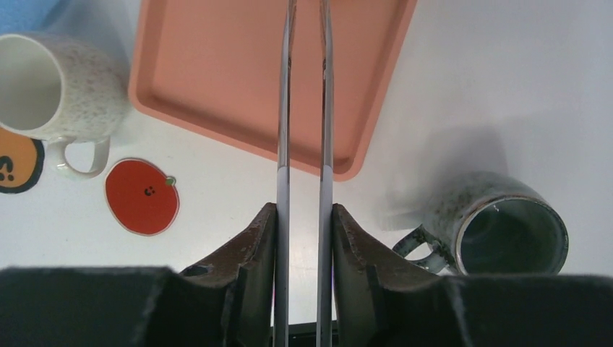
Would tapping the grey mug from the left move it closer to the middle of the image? no
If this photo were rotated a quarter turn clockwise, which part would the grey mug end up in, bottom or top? bottom
